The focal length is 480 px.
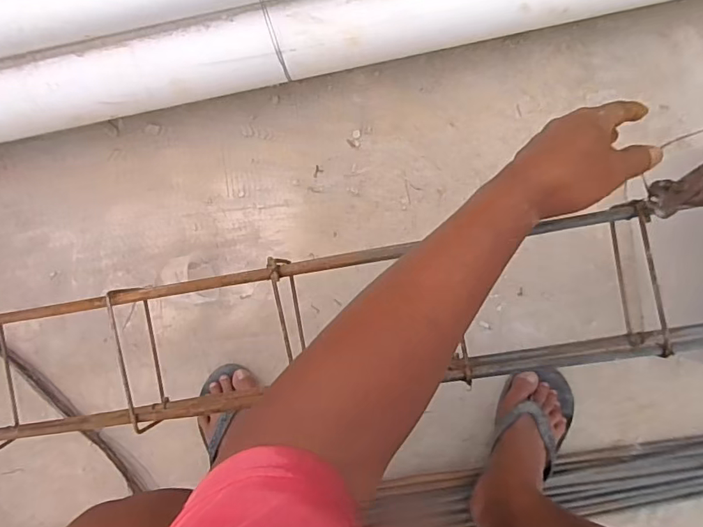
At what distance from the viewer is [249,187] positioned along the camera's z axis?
2.377 ft

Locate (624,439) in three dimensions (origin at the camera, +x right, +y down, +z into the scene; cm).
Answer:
(40.1, 26.1, 72.3)

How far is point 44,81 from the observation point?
1.974ft

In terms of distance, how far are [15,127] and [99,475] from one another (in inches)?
21.17

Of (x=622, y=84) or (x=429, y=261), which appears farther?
(x=622, y=84)

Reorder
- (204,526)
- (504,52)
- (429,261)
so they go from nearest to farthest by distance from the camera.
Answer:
(204,526)
(429,261)
(504,52)

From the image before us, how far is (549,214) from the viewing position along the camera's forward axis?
34.0 centimetres

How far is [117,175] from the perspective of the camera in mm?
725

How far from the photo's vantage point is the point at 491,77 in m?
0.718

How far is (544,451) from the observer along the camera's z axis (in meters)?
0.676

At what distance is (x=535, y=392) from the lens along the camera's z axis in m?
0.697

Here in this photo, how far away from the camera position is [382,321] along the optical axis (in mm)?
258

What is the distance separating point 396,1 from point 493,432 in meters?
0.596

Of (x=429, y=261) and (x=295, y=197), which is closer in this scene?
(x=429, y=261)

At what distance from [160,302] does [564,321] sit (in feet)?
1.962

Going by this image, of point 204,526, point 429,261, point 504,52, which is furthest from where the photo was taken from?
point 504,52

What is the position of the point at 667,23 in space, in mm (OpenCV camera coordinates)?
(438, -331, 726)

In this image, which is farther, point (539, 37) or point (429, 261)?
point (539, 37)

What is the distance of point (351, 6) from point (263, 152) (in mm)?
230

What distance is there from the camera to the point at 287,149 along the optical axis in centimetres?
72.3

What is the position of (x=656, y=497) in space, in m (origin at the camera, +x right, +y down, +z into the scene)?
(0.456, 0.353, 0.731)

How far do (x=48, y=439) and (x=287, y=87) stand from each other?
0.679m

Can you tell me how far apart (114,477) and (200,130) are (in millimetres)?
562
